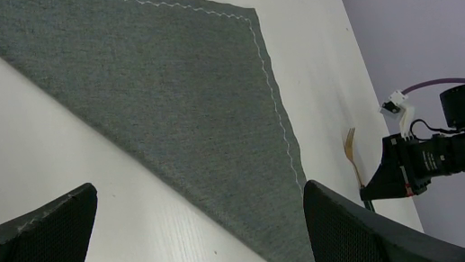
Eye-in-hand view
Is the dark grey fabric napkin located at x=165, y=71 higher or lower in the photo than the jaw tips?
higher
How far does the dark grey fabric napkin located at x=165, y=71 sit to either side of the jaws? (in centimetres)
left 3.9cm
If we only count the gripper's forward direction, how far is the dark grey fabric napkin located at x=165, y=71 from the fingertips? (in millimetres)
260mm
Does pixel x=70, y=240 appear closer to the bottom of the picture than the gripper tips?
yes
